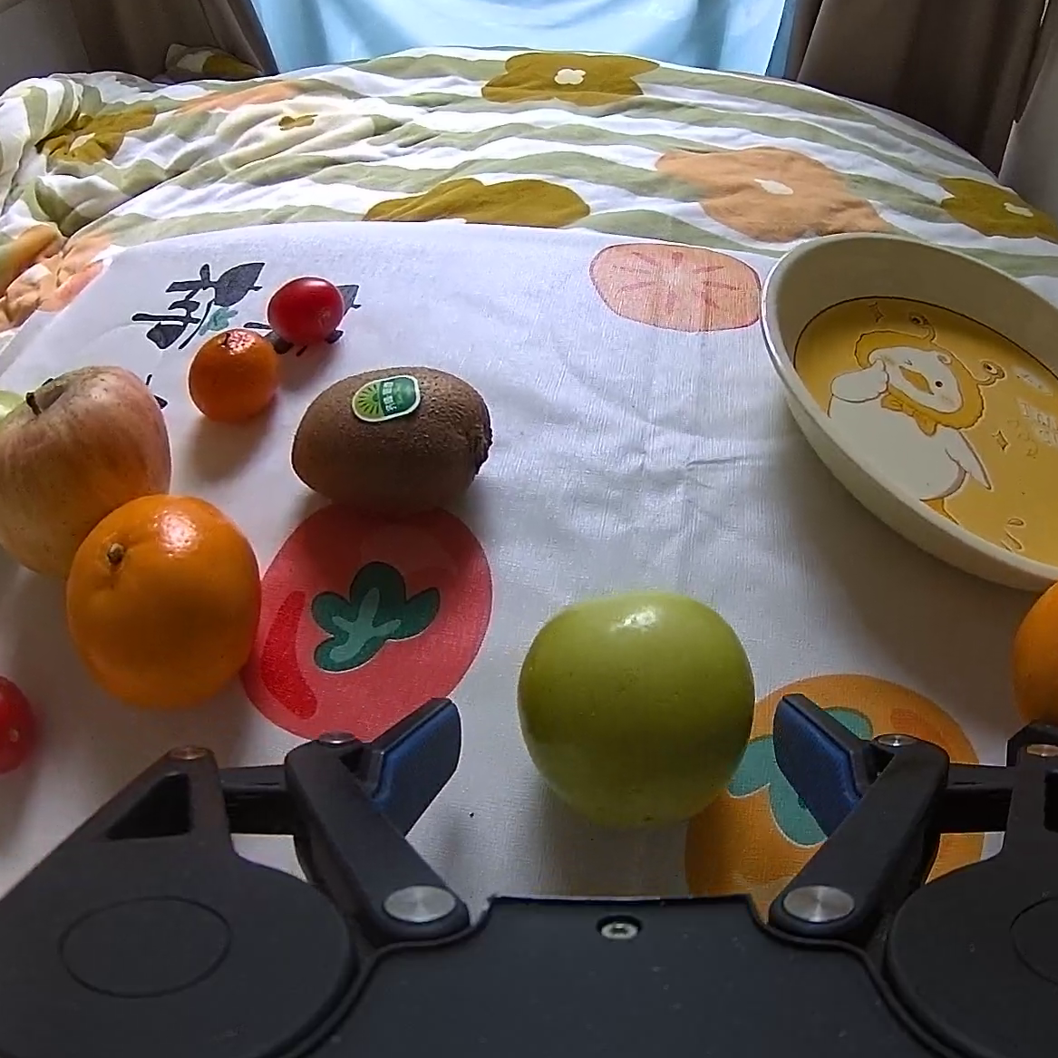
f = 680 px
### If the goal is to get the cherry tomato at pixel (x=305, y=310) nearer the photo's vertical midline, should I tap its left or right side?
Left.

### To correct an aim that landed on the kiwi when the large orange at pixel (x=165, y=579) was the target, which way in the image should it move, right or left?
Left.

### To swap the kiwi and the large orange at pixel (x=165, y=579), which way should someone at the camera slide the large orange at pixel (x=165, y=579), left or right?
Right.

